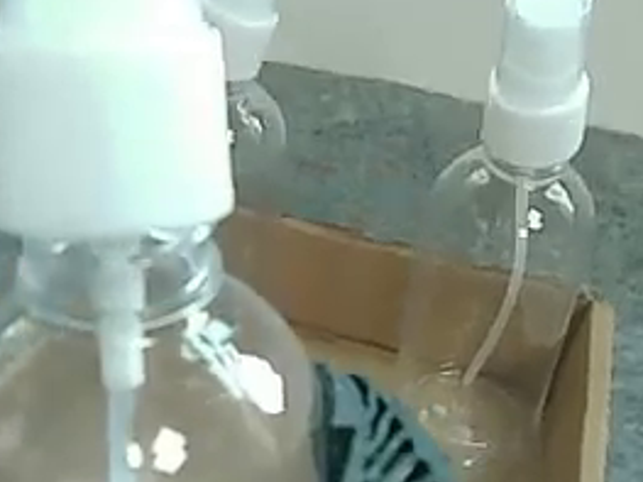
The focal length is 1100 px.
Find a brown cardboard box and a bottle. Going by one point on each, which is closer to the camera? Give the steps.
Brown cardboard box: pixel (338, 282), depth ≈ 33.9 cm
Bottle: pixel (507, 250), depth ≈ 26.9 cm
Compare the depths: 26.9 < 33.9
Closer: bottle
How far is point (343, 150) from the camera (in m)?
0.432
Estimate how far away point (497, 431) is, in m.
0.319
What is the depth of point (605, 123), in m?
0.451
